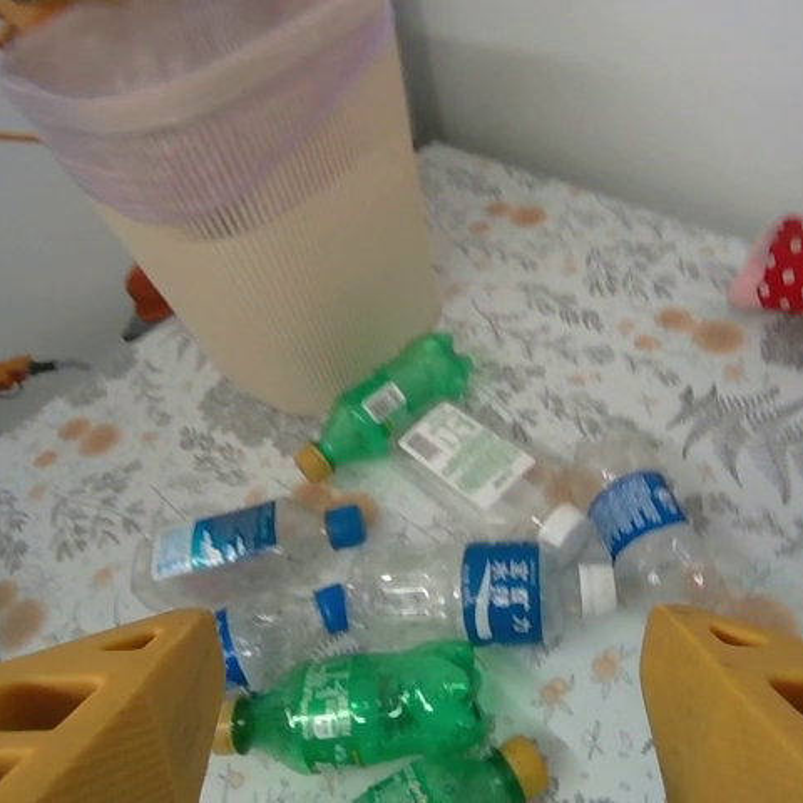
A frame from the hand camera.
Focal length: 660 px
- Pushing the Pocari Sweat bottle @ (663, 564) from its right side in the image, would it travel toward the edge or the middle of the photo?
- The middle.
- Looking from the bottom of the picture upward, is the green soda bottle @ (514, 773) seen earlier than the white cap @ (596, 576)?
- Yes.
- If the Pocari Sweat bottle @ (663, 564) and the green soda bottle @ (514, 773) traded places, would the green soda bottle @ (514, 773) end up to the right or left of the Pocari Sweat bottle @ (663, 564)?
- Right.
